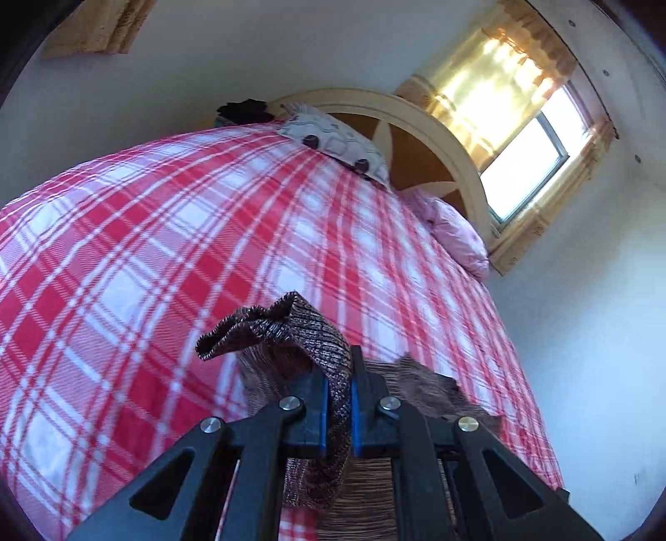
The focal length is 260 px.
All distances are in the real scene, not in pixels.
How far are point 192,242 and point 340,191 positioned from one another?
0.603m

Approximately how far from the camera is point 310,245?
0.428 metres

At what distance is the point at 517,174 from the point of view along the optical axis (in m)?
1.429

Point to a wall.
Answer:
(582, 353)

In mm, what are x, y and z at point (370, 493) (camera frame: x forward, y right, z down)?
(182, 33, 195)

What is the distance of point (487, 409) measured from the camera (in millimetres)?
436

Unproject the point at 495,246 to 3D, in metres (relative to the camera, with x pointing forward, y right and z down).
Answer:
(1.639, 1.191, -0.295)

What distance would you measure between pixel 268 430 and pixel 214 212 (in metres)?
0.332

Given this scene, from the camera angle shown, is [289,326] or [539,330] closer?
[289,326]

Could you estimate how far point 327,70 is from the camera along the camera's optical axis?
3.734ft

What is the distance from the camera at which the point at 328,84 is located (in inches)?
47.04

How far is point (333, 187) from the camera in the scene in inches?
30.02

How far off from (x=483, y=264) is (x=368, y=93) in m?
1.220

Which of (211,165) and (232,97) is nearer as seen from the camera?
(211,165)

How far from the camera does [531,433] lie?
0.531 metres

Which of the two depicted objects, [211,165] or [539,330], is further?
[539,330]

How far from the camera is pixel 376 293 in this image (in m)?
0.450

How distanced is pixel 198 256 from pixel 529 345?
2.234 metres
